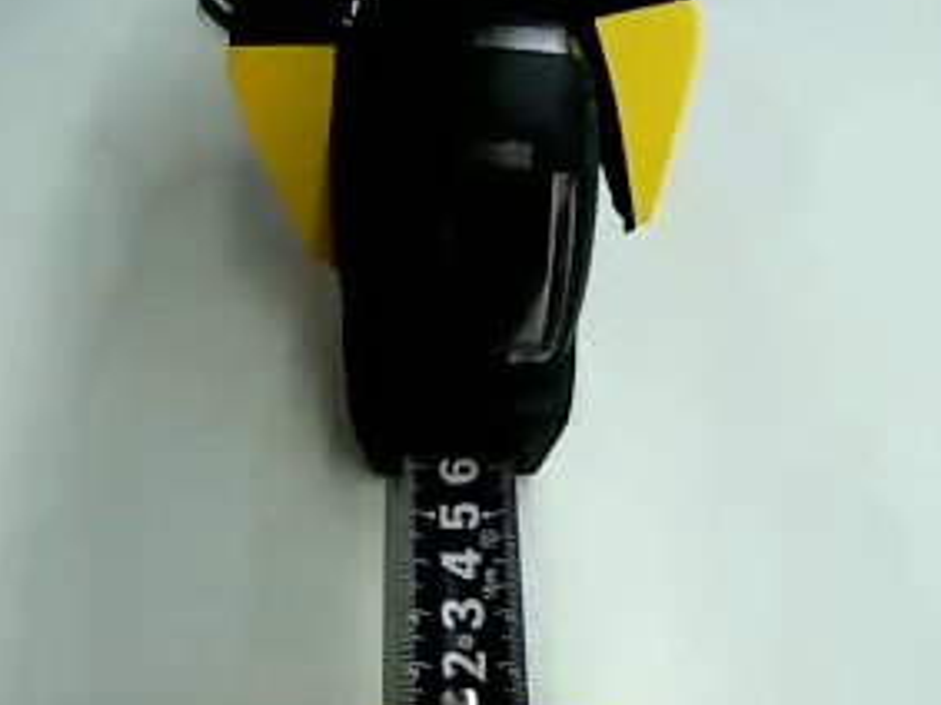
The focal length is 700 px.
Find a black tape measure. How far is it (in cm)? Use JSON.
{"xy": [457, 656], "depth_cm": 12.4}
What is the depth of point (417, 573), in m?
0.131
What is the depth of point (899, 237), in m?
0.217
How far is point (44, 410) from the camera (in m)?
0.158
